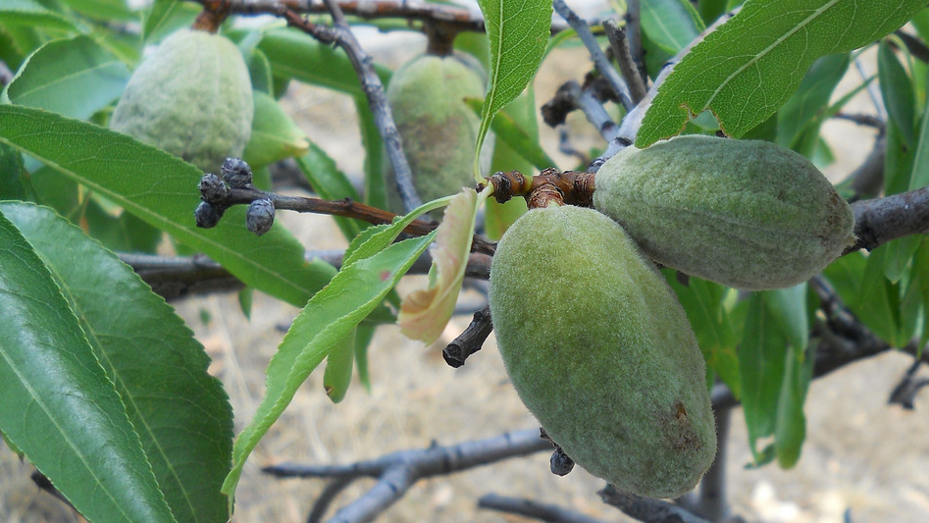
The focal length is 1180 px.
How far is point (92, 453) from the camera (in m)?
0.139
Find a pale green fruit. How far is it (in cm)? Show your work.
Pixel: (601, 350)
Edges: (526, 214), (683, 493)
Size in the image = sqrt((683 - 526)^2 + (493 - 214)^2) = 320 px
True size ≈ 3.6 cm
Distance from the camera = focal length * true size / size in the image = 1180 * 3.6 / 320 = 13.3 cm
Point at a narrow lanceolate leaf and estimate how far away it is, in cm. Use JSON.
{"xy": [144, 368], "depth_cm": 15.9}
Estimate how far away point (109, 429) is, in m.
0.141
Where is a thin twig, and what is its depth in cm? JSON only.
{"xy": [366, 80], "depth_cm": 18.7}
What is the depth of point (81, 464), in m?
0.139
